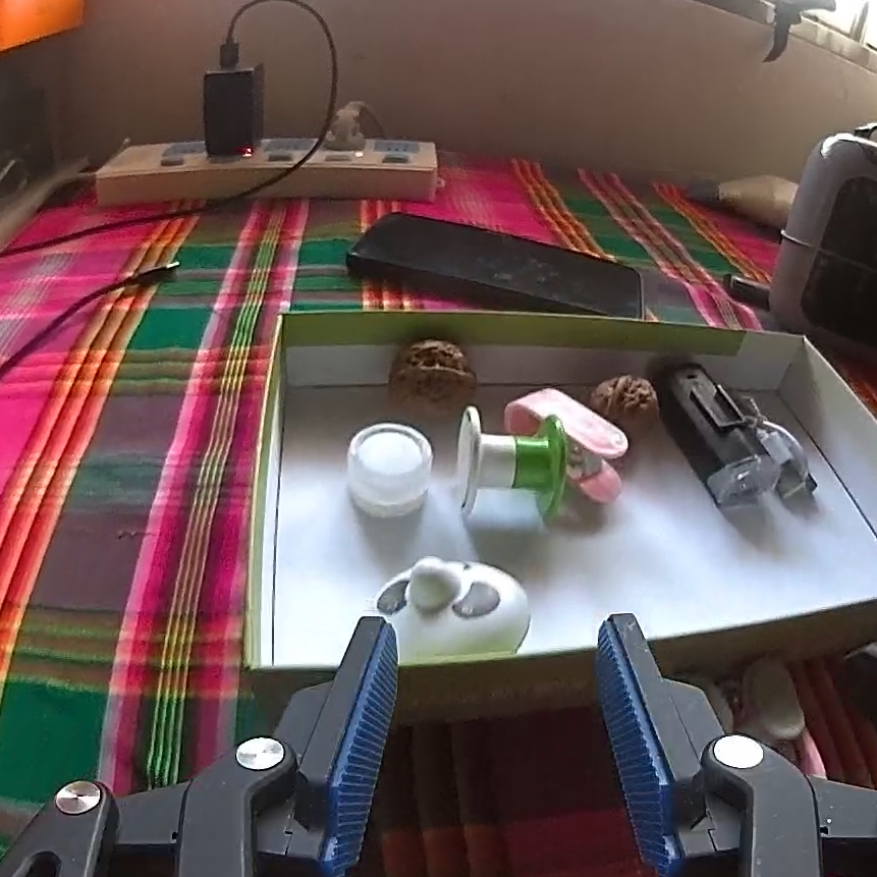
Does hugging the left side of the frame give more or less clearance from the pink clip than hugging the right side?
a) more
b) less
a

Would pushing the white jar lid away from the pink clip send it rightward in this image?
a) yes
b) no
b

